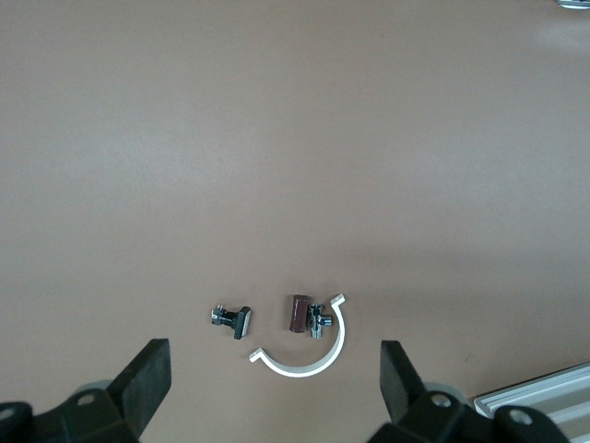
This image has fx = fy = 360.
lens-to-pixel (486, 133) distance: 63.4 cm
pixel (406, 61) distance from pixel (567, 236): 44.0 cm
pixel (406, 61) observed depth: 61.7 cm
